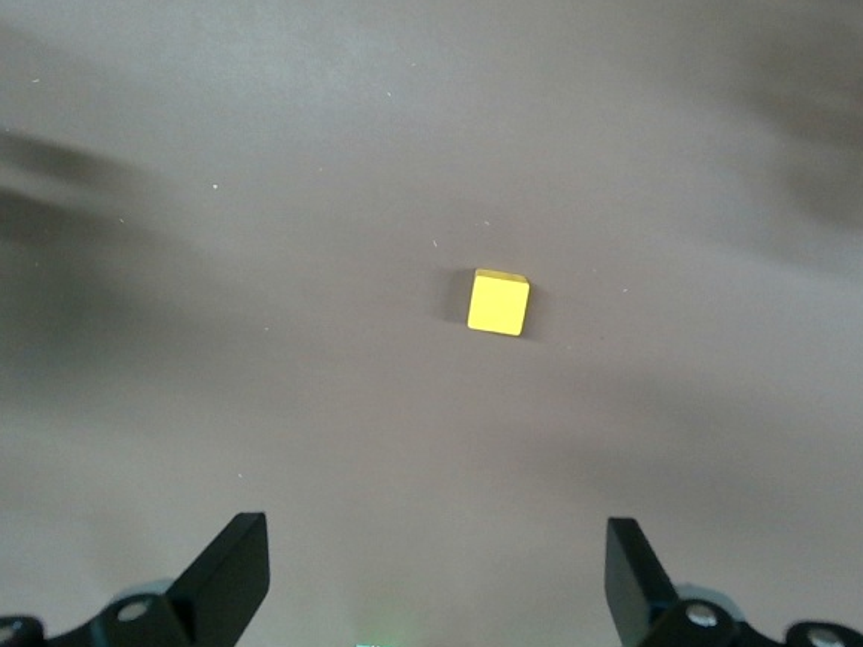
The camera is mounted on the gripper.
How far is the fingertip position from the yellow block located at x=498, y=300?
About 14.7 inches
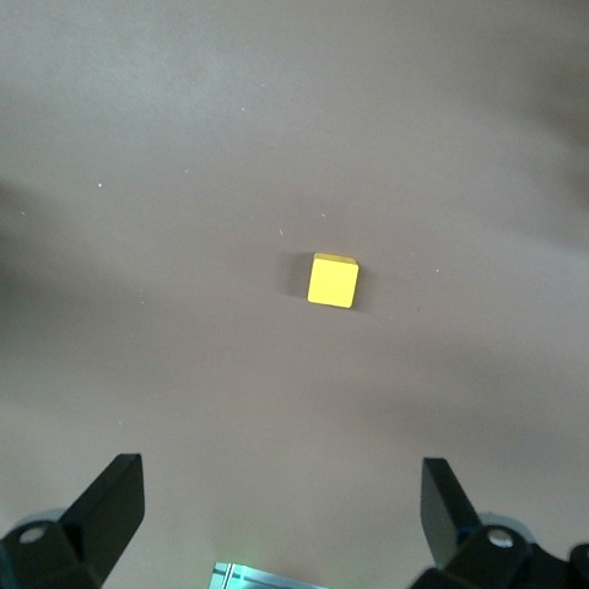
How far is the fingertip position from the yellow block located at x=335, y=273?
About 14.8 inches
